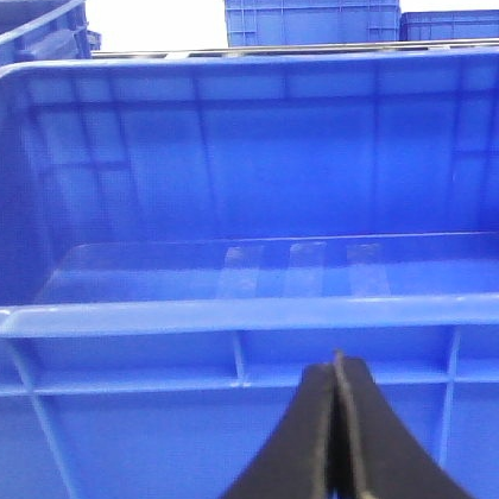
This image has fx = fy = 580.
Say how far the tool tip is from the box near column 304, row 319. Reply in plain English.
The distance from the fingertips to the box near column 304, row 319 is 59 millimeters.

